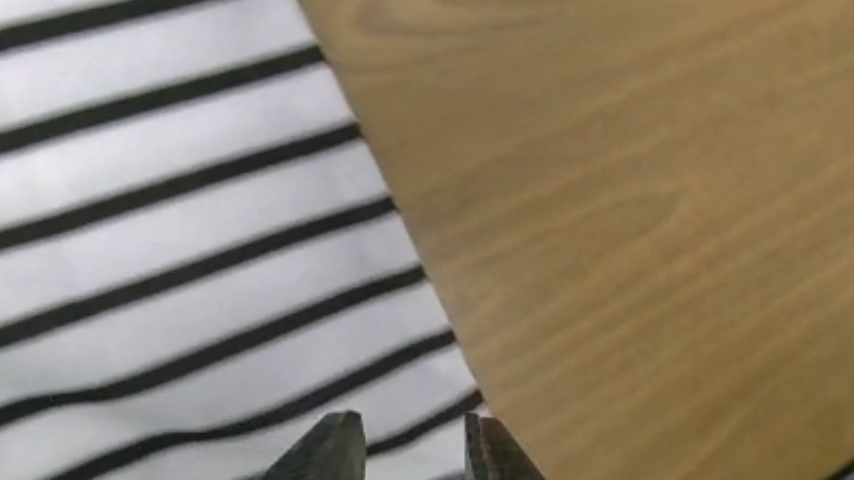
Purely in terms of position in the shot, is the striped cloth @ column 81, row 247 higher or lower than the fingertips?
higher

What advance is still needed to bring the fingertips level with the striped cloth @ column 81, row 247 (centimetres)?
5

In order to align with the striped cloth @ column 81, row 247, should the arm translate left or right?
left

